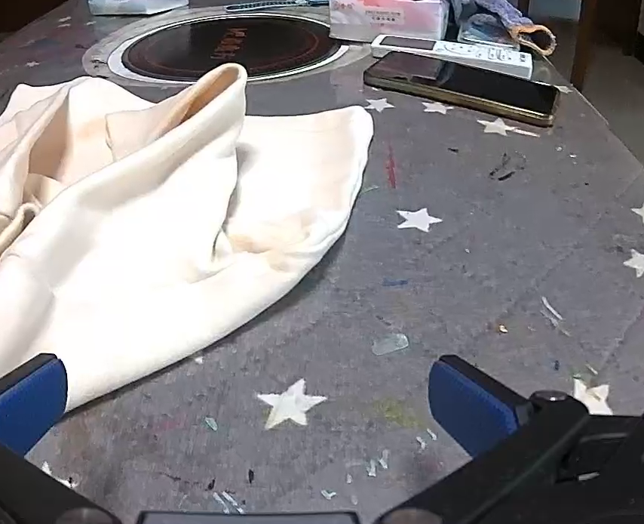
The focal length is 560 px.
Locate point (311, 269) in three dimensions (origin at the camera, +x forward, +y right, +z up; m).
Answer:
(0.272, -0.005, -0.004)

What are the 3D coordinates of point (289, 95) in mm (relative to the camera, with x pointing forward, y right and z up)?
(446, -25, 136)

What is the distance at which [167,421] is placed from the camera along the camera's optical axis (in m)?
0.202

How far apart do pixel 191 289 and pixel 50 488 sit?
0.174 meters

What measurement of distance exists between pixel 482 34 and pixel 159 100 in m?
0.343

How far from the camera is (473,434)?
0.111 metres

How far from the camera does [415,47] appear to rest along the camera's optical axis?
0.509 metres

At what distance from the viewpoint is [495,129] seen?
0.402 metres

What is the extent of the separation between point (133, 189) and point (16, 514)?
8.50 inches

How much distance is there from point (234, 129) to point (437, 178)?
0.421 feet

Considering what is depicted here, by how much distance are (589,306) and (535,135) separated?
0.612 ft

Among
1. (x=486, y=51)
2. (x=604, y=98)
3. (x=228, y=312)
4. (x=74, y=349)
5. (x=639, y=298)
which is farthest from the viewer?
(x=604, y=98)

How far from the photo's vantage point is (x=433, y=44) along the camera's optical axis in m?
0.515

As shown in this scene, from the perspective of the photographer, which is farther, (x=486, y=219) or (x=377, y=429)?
(x=486, y=219)

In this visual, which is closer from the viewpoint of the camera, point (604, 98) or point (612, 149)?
point (612, 149)

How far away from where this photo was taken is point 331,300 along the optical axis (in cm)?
25.6

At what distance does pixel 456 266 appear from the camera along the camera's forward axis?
27.6 centimetres

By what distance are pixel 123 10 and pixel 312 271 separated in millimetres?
593

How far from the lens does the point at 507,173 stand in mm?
350

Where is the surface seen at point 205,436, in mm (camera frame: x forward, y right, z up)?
(197, -42, -65)

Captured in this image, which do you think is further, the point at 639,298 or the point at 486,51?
the point at 486,51

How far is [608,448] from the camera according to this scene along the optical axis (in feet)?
0.270

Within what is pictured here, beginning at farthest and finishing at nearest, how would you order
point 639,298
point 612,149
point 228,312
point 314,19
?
point 314,19, point 612,149, point 639,298, point 228,312
